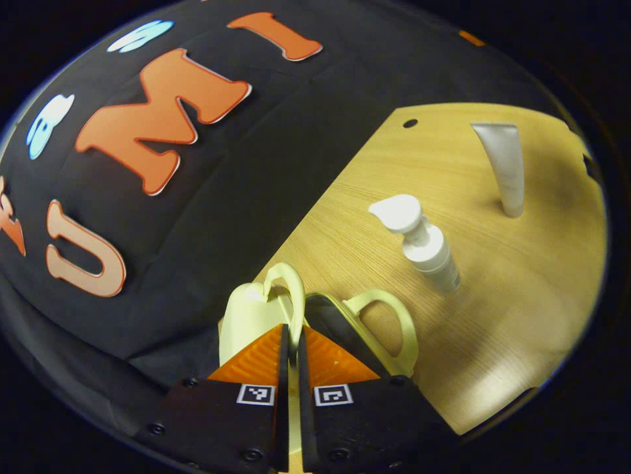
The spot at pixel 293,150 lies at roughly 48.8 centimetres from the camera.
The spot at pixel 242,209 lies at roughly 51.6 centimetres from the camera.
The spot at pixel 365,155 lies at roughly 48.2 centimetres from the camera.
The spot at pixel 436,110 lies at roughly 41.0 centimetres from the camera.
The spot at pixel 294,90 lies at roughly 38.6 centimetres from the camera.
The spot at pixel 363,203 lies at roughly 36.7 centimetres from the camera.
